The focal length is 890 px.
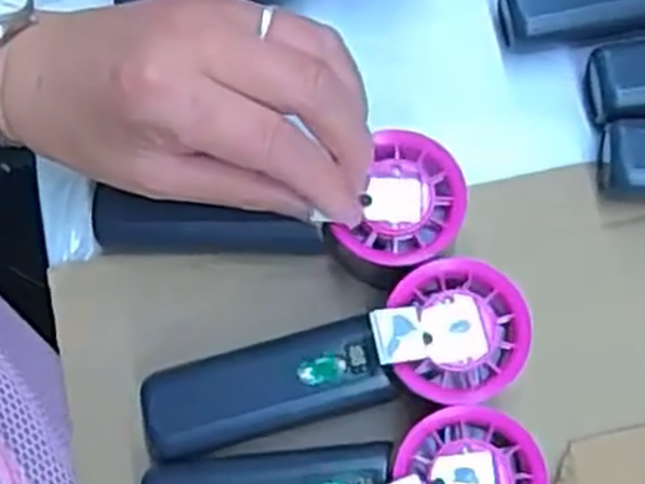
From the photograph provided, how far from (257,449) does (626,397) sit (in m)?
0.16

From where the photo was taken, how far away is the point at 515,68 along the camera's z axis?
43.3cm

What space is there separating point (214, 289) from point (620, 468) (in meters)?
0.20

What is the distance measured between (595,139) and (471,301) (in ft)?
0.41

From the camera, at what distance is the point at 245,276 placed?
0.41 m

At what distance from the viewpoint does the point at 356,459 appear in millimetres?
351

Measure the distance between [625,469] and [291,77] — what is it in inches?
8.68

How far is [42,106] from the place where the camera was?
333mm

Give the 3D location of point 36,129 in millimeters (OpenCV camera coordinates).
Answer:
(-109, -43, 341)

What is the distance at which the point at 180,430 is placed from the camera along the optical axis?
35.3 centimetres

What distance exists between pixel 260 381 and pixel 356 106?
0.384ft

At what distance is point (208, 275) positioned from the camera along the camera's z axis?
40.7 cm

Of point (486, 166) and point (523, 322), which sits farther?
point (486, 166)

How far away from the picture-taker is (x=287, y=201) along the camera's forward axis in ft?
1.15

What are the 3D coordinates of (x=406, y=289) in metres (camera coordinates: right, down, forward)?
(0.034, 0.019, 0.355)

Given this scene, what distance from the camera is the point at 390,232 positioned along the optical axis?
359mm

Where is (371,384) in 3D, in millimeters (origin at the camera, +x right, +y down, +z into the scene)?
(20, 57, 354)

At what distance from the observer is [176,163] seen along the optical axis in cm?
33.9

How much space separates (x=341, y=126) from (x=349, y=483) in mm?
139
